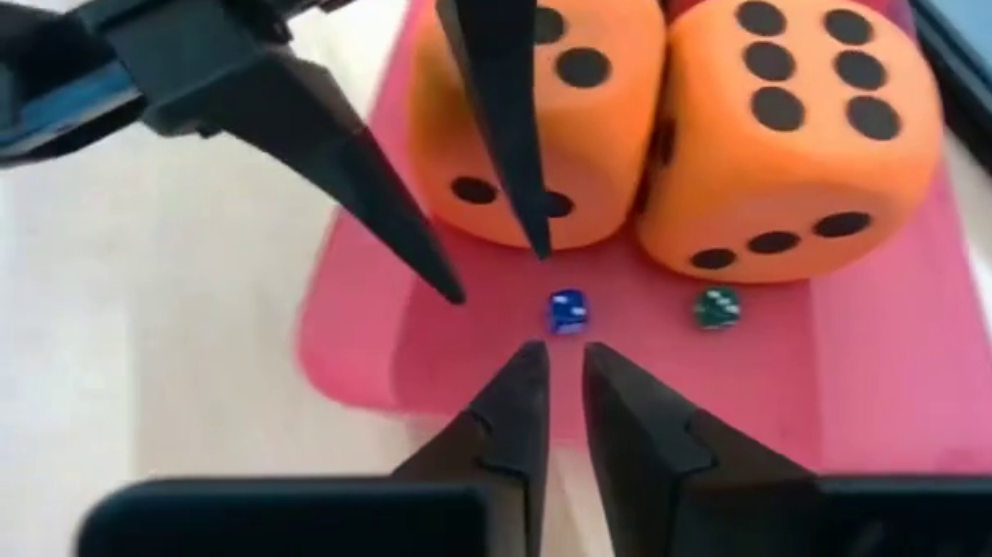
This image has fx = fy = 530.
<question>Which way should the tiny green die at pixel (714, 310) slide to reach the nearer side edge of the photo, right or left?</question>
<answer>Right</answer>
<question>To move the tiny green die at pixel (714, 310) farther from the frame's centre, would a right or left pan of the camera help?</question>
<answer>Left</answer>
